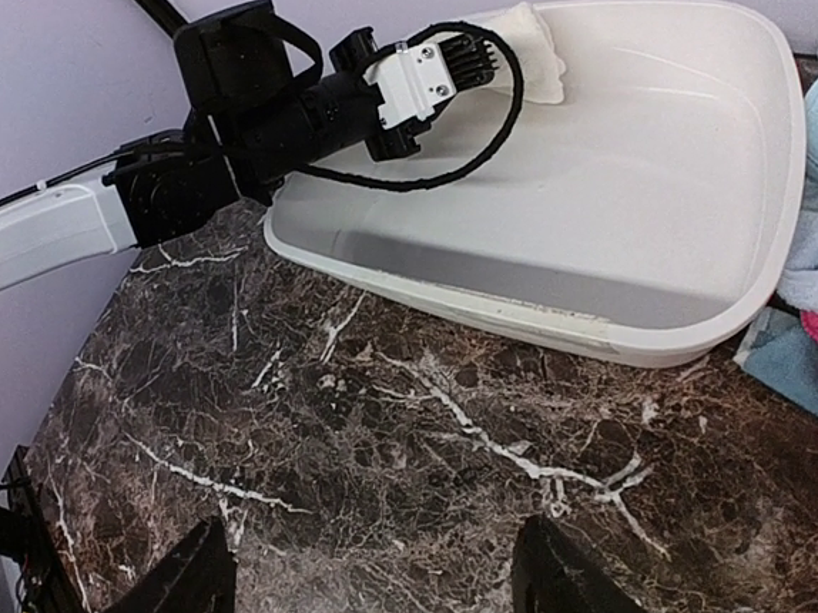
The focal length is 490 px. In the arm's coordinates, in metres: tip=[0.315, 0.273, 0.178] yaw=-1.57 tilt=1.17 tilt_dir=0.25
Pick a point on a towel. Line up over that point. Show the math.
Towel: pixel (519, 24)
Spot straight below the gripper: (543, 576)
Gap right in the picture ≈ 0.086 m, after correcting for the viewing angle (in raw pixels, the point is left of the landing spot)
Gap up in the picture ≈ 0.338 m
Picture right, in the arm's axes = (cos(yaw), sin(yaw)) = (cos(-1.57), sin(-1.57)) = (0.001, -1.000)
Picture up, in the arm's axes = (-sin(yaw), cos(yaw)) = (1.000, 0.001)
Move = gap right * picture right + gap up * picture up = 0.086 * (0.001, -1.000) + 0.338 * (1.000, 0.001) = (0.338, -0.086) m
New position = tip + move = (0.315, 0.273) + (0.338, -0.086) = (0.653, 0.187) m
Distance to move = sqrt(0.338^2 + (-0.086)^2) = 0.349 m
Lined up before moving (within 0.02 m)? 0.349 >= 0.02, so no
